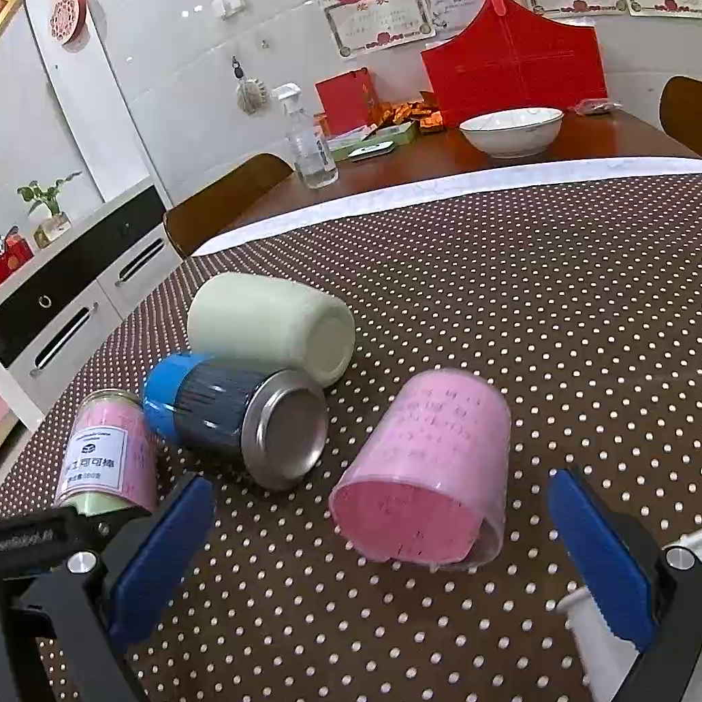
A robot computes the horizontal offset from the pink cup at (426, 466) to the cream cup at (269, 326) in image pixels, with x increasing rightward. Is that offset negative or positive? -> Negative
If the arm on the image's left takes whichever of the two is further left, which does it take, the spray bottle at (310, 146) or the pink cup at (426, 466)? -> The spray bottle
